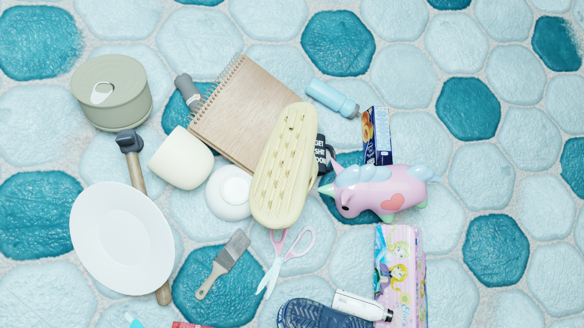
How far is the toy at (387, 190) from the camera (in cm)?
81.8
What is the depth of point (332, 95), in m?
0.880
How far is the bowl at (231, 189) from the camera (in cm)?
80.5
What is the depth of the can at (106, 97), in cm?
76.3
